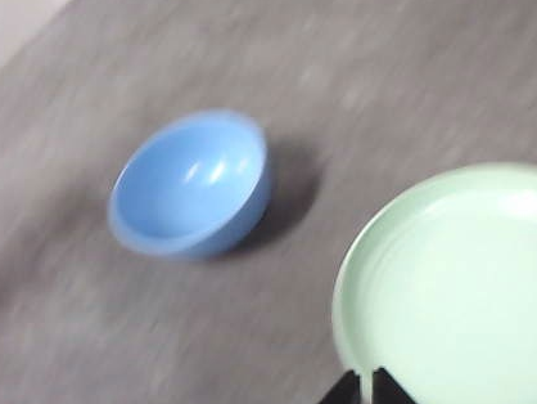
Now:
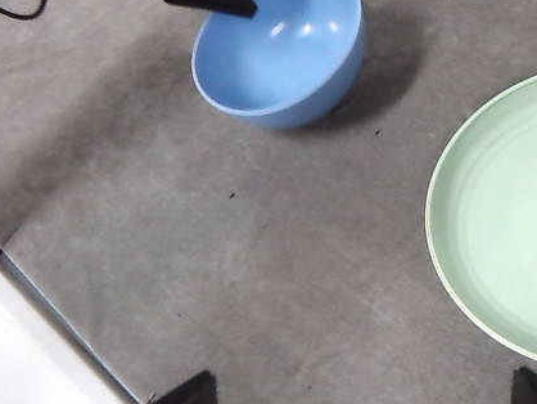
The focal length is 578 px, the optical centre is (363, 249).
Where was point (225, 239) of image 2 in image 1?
[149, 370]
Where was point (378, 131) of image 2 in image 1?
[285, 251]
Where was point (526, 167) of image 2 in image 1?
[418, 266]
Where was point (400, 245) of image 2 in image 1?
[316, 351]
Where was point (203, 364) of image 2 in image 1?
out of view
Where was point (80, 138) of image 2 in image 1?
[0, 290]
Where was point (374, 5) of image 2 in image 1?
[272, 142]
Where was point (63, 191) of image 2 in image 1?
out of view
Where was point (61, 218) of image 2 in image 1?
out of view
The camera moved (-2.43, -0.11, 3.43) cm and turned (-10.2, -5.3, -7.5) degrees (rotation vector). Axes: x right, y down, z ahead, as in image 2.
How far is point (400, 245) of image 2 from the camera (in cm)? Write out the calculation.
Same point in image 1: (316, 351)
Lens distortion: small
Corrected for the turn = (316, 351) rotated by (10.2, 5.3, 7.5) degrees = (364, 244)
Parallax in x = 364 − 400 = -36 px
Pixels from centre = 364 − 363 = 1 px
Depth = (focal length × move right − pixels from centre × move ahead) / parallax = (578 × (-2.43) − 1 × 3.43) / (-36) = (-1404.54 − 3.43) / (-36) = -1407.97 / (-36) = 39.1 cm
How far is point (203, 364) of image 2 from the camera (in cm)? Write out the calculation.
Same point in image 1: out of view, so can't triangulate
Depth ≈ 39.2 cm
